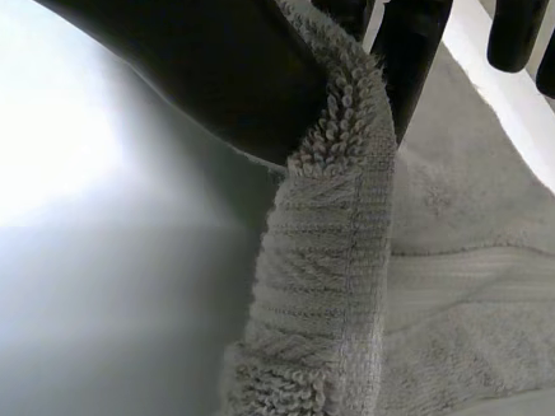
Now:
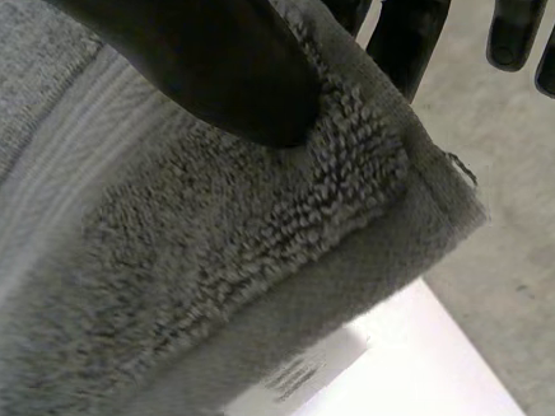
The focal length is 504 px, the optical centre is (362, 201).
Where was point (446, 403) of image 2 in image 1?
out of view
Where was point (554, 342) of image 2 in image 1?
out of view
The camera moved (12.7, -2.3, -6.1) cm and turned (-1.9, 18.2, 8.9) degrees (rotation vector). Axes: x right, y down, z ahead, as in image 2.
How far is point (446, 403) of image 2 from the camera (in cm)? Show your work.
In image 1: out of view, so can't triangulate
Depth by eye: about 57.2 cm
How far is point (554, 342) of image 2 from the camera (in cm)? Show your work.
In image 1: out of view, so can't triangulate
Depth by eye: about 67.3 cm
